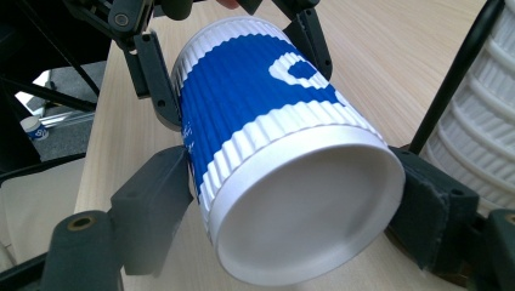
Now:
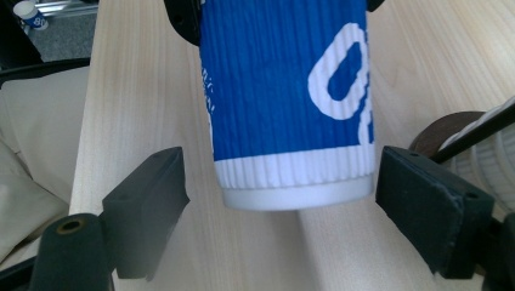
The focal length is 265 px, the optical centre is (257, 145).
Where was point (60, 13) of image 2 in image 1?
[60, 124]
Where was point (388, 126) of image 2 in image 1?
hidden
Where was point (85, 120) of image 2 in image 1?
[80, 196]
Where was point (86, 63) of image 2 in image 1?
[83, 155]
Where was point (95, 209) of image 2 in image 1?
hidden
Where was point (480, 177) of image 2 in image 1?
hidden
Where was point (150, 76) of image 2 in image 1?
[140, 152]
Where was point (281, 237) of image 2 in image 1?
hidden
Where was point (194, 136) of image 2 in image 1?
hidden
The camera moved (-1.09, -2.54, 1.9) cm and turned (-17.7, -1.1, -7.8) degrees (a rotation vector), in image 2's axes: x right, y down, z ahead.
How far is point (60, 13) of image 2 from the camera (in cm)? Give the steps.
Match in image 1: (60, 124)
Lens distortion: small
Without the rotation = (60, 124) rotated by (17.7, 1.1, 7.8) degrees = (61, 8)
Parallax in y = 8 - 13 = -5 px, too small to triangulate
Depth by eye ≈ 106.6 cm
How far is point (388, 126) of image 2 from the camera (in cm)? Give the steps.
Match in image 1: hidden, so can't triangulate
Depth by eye ≈ 18.9 cm
